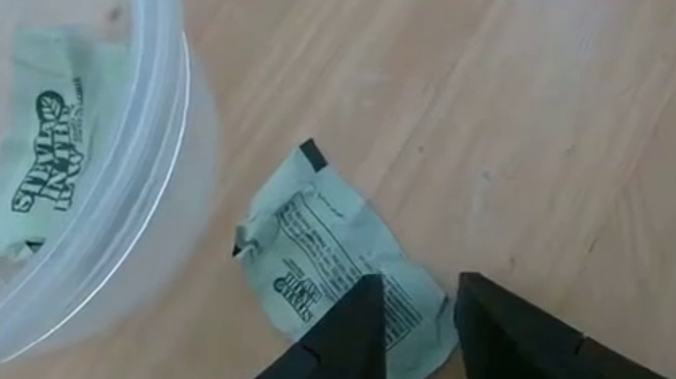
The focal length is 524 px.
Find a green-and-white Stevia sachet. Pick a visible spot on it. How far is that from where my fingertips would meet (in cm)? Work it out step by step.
Where the fingertips would meet: pixel (418, 290), depth ≈ 11.0 cm
Green-and-white Stevia sachet: pixel (333, 252), depth ≈ 11.1 cm
Ahead = object depth - fingertip depth = 11.1 - 11.0 = 0.1 cm
Right of the fingertips ≈ -1.8 cm
Down from the fingertips ≈ -0.8 cm
Straight-line distance = √(ahead² + right² + down²) = √(0.1² + (-1.8)² + (-0.8)²) = 2.0 cm
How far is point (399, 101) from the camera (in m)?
0.12
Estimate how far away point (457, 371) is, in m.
0.10
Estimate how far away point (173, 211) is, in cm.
12.0
